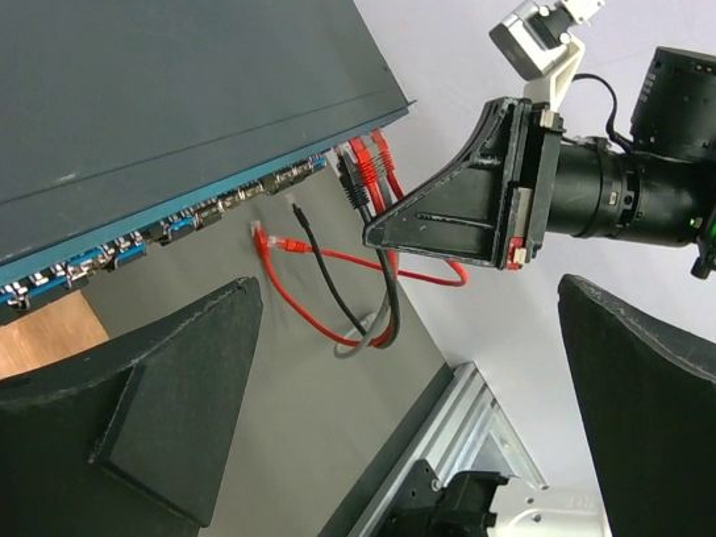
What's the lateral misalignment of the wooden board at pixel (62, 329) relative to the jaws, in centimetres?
left 27.2 centimetres

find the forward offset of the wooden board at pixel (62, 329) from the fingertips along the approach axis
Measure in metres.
around 0.110 metres

